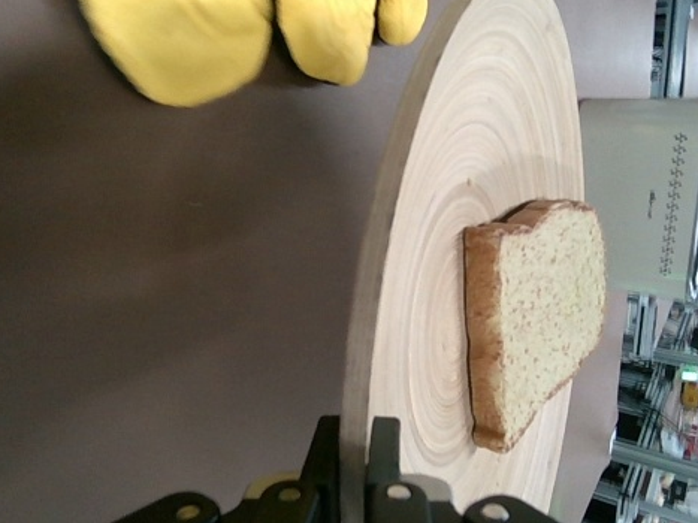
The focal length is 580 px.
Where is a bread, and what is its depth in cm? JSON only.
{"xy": [532, 262], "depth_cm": 25.9}
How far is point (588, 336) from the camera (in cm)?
30.8
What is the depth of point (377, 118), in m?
0.37
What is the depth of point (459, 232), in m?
0.23
